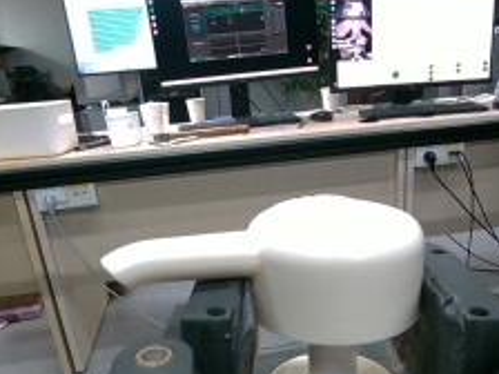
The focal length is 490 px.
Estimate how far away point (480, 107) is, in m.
1.686
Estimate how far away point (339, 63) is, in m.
1.773
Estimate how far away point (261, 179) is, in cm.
152.0
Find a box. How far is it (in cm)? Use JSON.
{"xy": [23, 130], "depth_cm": 135.9}
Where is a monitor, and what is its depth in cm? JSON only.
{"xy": [411, 27], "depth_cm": 174.5}
